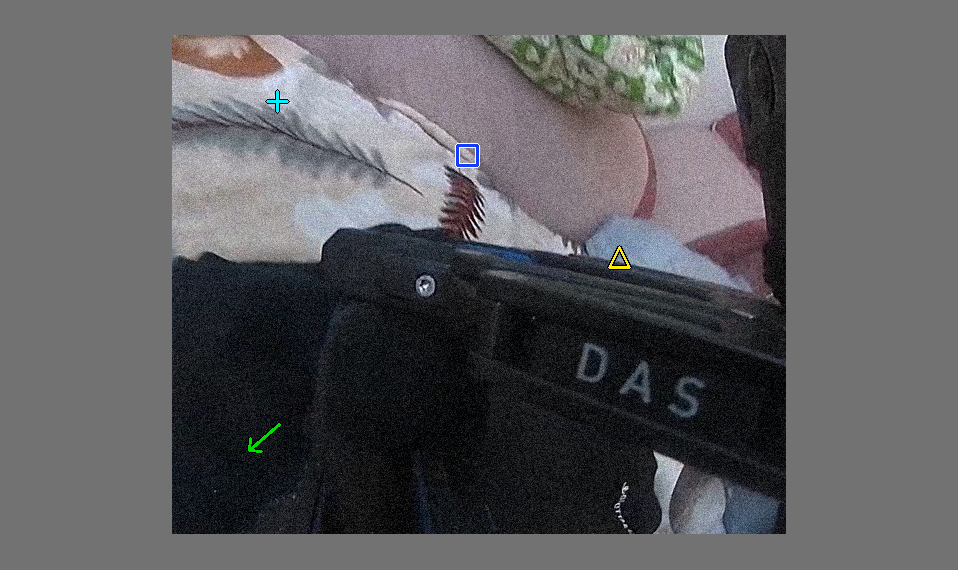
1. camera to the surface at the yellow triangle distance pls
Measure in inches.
Estimated at 26.4 inches.
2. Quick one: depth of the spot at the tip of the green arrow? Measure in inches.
I'd estimate 5.5 inches.
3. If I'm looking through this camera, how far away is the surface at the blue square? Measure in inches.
Approximately 22.2 inches.
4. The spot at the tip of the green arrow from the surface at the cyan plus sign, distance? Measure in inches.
About 10.2 inches.
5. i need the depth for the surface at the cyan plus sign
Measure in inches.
About 12.1 inches.
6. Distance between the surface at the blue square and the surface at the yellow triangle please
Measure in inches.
Best guess: 10.3 inches.
